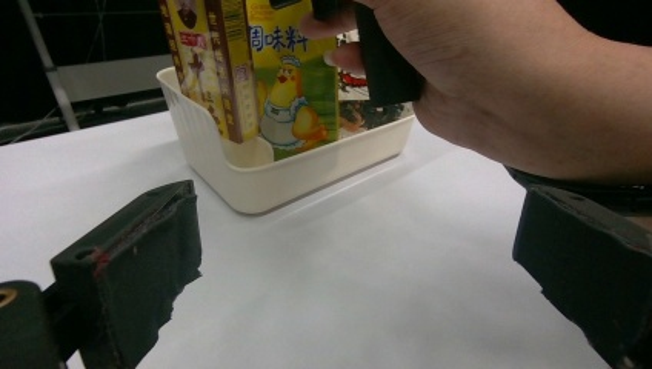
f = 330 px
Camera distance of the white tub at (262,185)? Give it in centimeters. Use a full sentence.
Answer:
In camera coordinates, the white tub at (262,185) has a depth of 25.2 centimeters.
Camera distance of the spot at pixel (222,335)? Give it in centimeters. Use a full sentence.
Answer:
In camera coordinates, the spot at pixel (222,335) has a depth of 18.7 centimeters.
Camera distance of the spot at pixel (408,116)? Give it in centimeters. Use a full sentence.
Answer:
In camera coordinates, the spot at pixel (408,116) has a depth of 34.6 centimeters.
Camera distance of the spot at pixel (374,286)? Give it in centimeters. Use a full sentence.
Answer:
In camera coordinates, the spot at pixel (374,286) has a depth of 22.3 centimeters.
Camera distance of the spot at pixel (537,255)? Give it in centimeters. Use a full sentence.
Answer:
In camera coordinates, the spot at pixel (537,255) has a depth of 8.5 centimeters.
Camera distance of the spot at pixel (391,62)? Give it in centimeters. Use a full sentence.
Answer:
In camera coordinates, the spot at pixel (391,62) has a depth of 15.7 centimeters.
